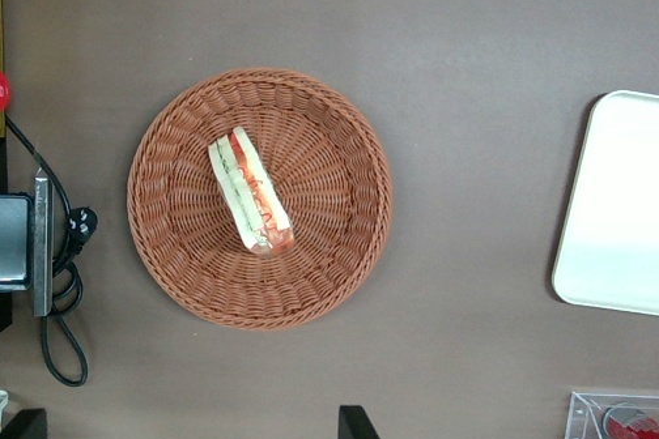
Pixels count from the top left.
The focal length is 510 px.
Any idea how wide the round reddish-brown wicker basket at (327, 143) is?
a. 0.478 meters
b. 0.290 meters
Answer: b
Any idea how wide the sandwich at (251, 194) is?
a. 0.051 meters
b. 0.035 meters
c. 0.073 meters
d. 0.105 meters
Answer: a
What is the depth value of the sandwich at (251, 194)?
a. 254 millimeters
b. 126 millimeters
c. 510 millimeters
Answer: c
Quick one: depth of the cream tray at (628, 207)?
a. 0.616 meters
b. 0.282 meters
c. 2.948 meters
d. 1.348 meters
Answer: a
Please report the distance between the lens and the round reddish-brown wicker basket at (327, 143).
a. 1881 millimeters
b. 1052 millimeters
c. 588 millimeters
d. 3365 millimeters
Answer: c
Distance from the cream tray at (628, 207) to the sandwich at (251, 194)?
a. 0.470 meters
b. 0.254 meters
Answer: a
